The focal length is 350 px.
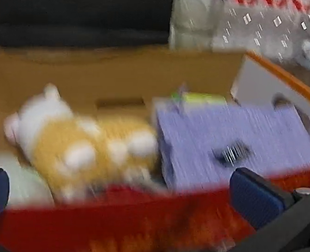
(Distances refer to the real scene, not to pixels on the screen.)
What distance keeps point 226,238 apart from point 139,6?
34.4 centimetres

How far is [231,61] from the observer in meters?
0.432

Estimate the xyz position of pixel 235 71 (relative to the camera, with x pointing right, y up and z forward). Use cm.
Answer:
(10.6, 6.9, 44.2)

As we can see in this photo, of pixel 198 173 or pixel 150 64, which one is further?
pixel 150 64

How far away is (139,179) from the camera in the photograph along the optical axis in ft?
0.876

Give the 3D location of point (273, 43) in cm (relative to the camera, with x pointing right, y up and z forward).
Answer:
(23.2, 15.4, 63.2)

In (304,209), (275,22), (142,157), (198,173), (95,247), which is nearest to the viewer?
(304,209)

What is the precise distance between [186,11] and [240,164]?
379 mm

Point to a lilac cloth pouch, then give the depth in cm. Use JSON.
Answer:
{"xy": [234, 141], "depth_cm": 28.6}

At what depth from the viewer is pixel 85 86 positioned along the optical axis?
388mm

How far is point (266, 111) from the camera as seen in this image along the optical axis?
32.0cm

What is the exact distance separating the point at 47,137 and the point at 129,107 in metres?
0.175

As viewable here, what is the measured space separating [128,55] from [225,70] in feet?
0.430

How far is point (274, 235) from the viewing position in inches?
3.05

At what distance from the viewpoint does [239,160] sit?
0.270m

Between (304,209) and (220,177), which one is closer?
(304,209)

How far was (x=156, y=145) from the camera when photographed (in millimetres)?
272

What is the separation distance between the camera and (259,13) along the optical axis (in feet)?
1.883
